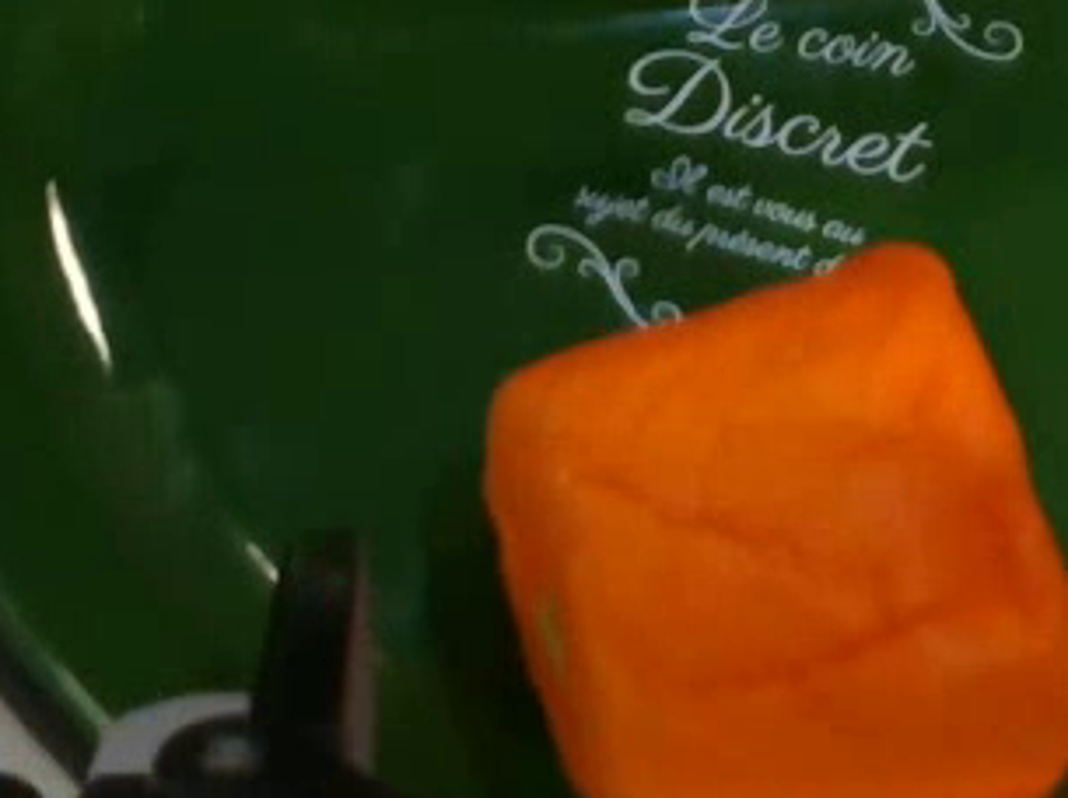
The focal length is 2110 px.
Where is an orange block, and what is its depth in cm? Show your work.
Position in the image: (789, 558)
Endpoints: (526, 672), (1041, 500)
Apparent size = √((1041 − 526)² + (672 − 500)²) = 543 px
Real size ≈ 5.7 cm
Depth = focal length × real size ÷ apparent size = 2110 × 5.7 ÷ 543 = 22.1 cm
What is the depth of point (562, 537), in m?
0.22
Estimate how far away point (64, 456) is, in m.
0.25
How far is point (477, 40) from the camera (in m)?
0.27
